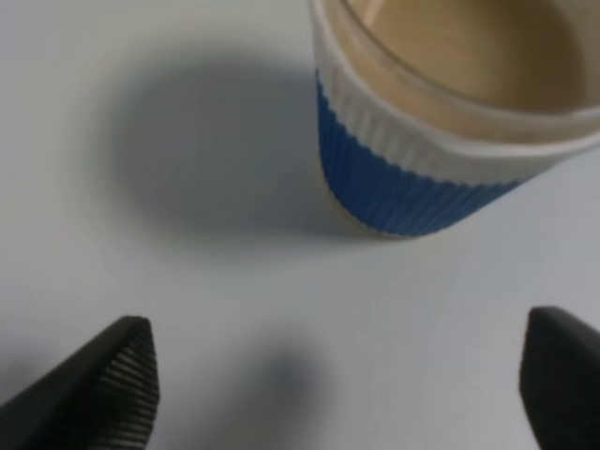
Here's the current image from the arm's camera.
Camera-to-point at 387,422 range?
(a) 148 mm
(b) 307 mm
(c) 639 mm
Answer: a
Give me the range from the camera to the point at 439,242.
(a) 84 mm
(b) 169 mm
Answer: b
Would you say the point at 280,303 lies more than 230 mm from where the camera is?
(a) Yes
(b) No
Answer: b
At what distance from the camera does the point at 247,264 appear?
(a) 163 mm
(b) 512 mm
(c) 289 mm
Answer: a
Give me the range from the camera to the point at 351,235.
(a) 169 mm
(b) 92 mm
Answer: a
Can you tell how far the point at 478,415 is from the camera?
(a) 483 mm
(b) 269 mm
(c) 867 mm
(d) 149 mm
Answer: d
